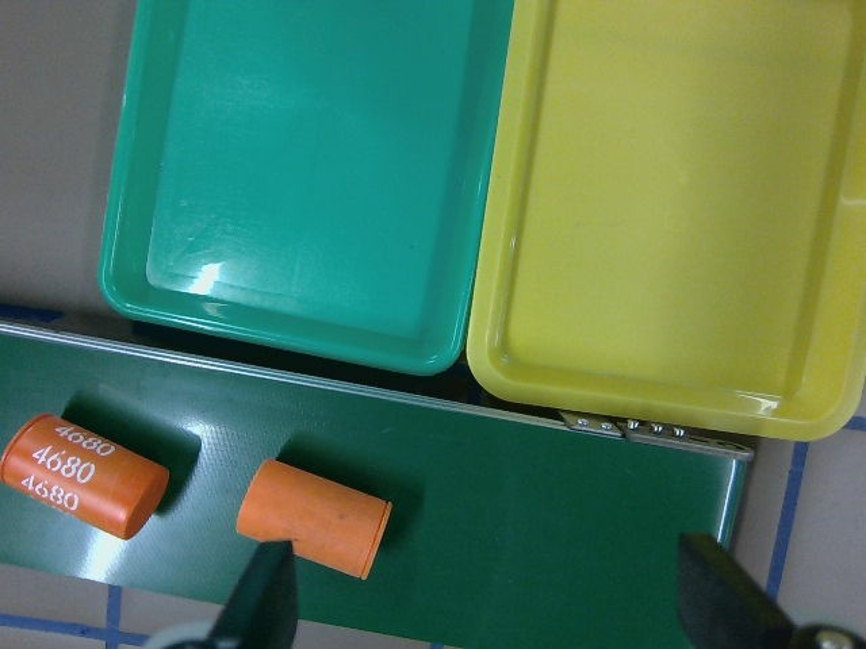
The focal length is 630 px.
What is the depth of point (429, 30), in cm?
42.5
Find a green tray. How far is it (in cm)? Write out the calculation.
Position in the image: (305, 142)
Edge pixels: (119, 137), (484, 190)
Size in pixels = sqrt((484 - 119)**2 + (190 - 137)**2) = 369 px
Actual size ~ 24.5 cm
Depth = focal length * actual size / size in pixels = 630 * 24.5 / 369 = 41.8 cm
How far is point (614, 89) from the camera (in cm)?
42.5
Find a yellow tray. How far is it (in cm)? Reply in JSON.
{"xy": [671, 264], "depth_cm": 43.6}
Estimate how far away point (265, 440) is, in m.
0.39
